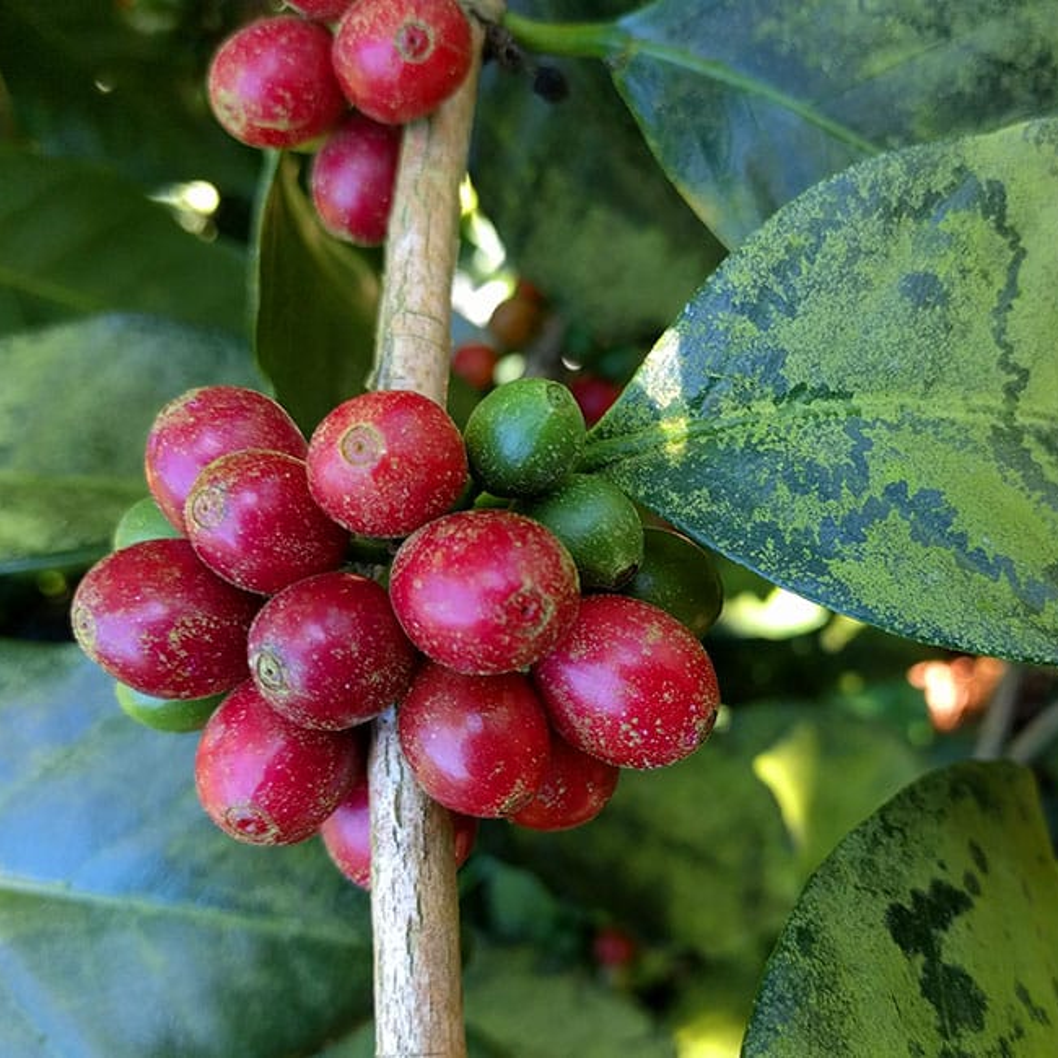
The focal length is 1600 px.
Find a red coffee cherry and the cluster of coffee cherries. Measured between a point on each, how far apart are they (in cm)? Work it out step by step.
Red coffee cherry: pixel (163, 620), depth: about 13.2 cm
Cluster of coffee cherries: pixel (399, 612), depth: about 12.8 cm
Gap in the image plane: about 2.0 cm
Depth gap = 13.2 - 12.8 = 0.4 cm
Total distance = sqrt(gap in the image plane^2 + depth gap^2) = sqrt(2.0^2 + 0.4^2) = 2.0 cm
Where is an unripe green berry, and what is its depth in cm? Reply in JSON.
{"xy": [593, 528], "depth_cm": 13.5}
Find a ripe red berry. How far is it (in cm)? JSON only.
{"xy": [629, 684], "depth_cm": 12.7}
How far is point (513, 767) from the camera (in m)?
0.127
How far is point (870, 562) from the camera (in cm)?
13.9
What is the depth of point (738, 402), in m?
0.146
